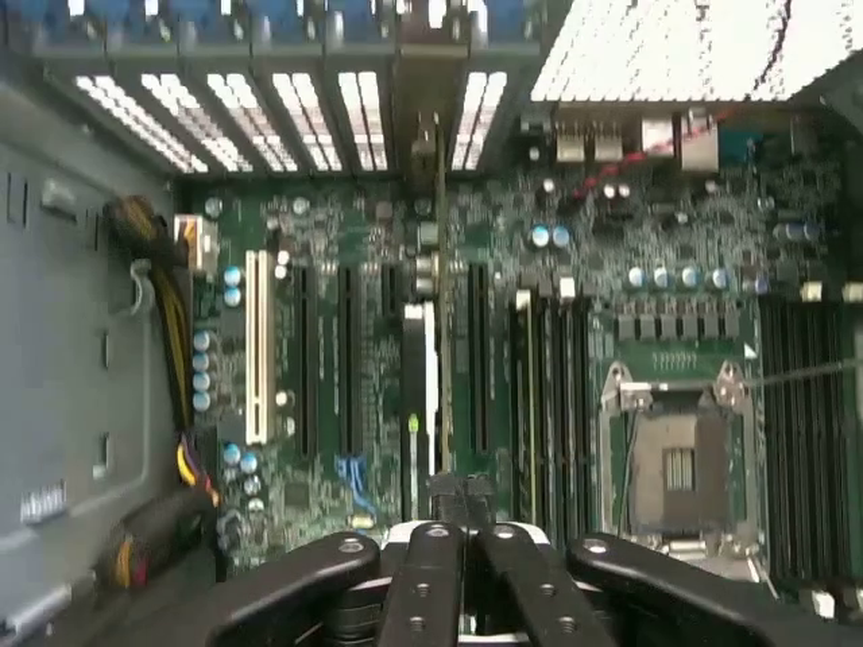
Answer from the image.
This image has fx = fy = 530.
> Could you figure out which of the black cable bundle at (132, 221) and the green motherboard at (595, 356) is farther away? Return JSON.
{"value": "green motherboard"}
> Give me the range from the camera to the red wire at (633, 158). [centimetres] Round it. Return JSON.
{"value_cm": 22}
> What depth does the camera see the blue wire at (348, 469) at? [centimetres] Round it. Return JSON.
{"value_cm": 24}
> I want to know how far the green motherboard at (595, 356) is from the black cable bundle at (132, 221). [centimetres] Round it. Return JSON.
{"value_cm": 20}
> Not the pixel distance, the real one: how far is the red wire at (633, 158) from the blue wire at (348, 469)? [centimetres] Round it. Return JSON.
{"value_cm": 19}
